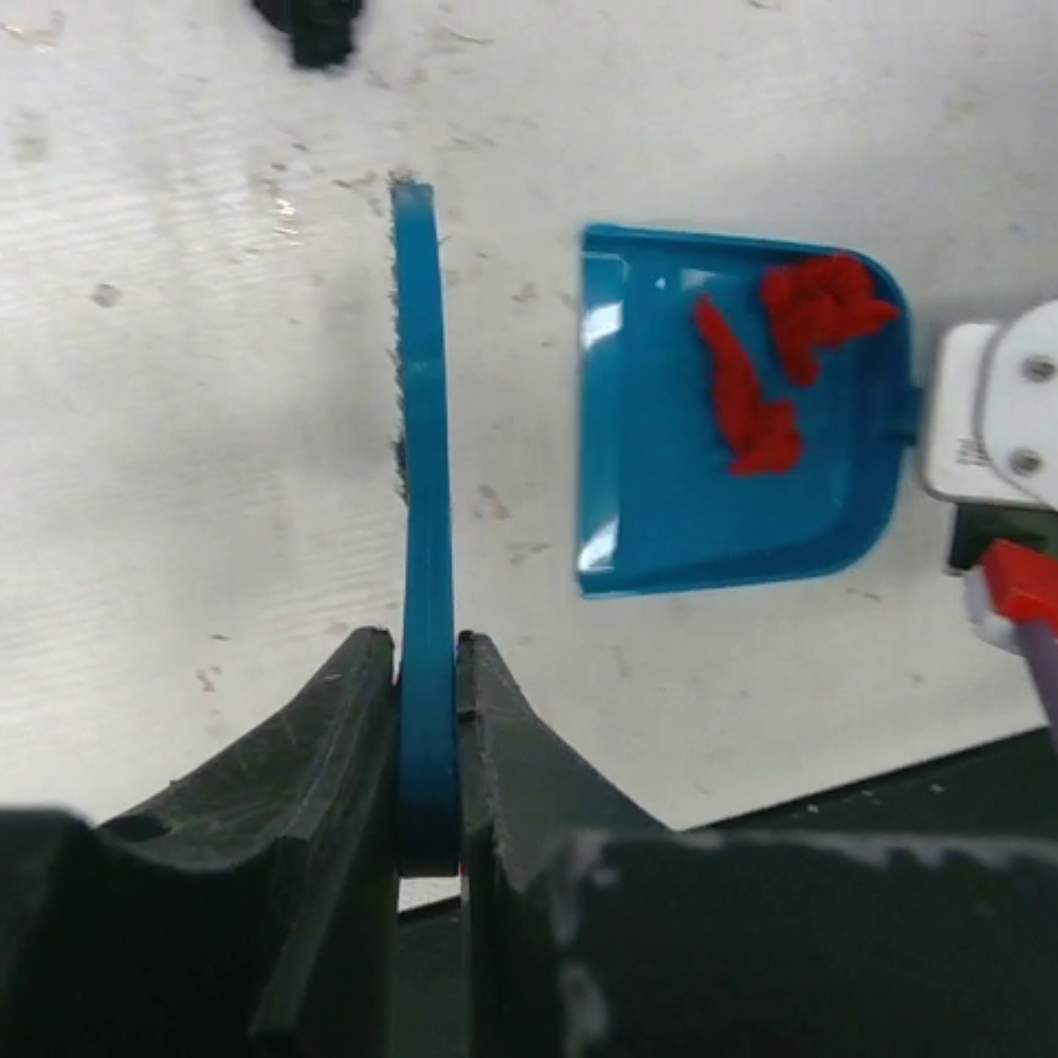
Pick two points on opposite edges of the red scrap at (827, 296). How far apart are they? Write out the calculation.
Physical size: about 3.9 cm
Endpoints: (774, 340), (865, 267)
Size in pixels = sqrt((865 - 774)^2 + (340 - 267)^2) = 117 px
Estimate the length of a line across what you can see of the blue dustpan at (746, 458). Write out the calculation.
Physical size: about 12.4 cm
Endpoints: (744, 584), (751, 238)
Size in pixels = sqrt((751 - 744)^2 + (584 - 238)^2) = 346 px
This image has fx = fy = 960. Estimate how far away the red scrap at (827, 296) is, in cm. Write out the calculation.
Distance = focal length * physical size / size in pixels = 960 * 3.9 / 117 = 32.0 cm
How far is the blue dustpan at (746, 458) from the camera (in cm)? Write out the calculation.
Distance = focal length * physical size / size in pixels = 960 * 12.4 / 346 = 34.4 cm
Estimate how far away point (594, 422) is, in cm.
33.7
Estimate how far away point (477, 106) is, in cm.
30.9
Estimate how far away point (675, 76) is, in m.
0.319
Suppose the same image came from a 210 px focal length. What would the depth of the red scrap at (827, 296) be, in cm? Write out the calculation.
Distance = focal length * physical size / size in pixels = 210 * 3.9 / 117 = 7.0 cm
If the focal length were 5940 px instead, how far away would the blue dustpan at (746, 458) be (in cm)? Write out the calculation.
Distance = focal length * physical size / size in pixels = 5940 * 12.4 / 346 = 212.9 cm
